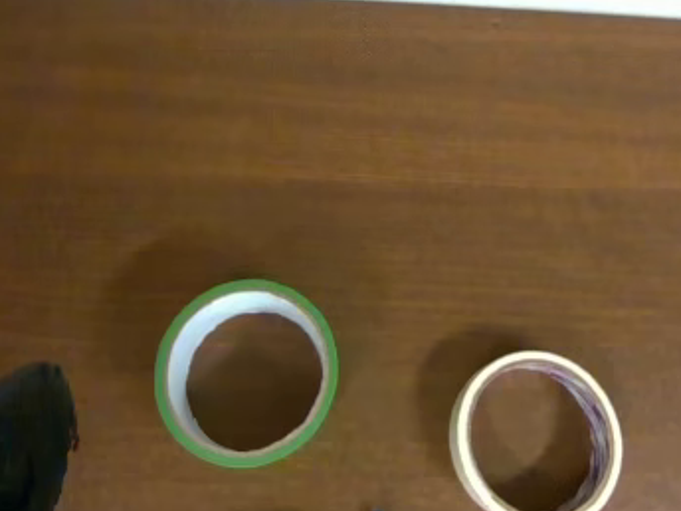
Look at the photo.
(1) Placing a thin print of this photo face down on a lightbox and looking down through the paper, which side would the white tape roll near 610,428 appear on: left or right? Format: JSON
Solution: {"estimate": "left"}
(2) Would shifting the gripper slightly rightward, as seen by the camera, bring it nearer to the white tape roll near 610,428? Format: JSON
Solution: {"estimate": "yes"}
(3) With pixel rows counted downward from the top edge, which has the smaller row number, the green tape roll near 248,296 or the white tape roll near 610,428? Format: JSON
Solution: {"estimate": "the green tape roll"}
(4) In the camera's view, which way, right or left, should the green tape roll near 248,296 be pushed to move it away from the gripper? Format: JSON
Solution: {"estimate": "left"}
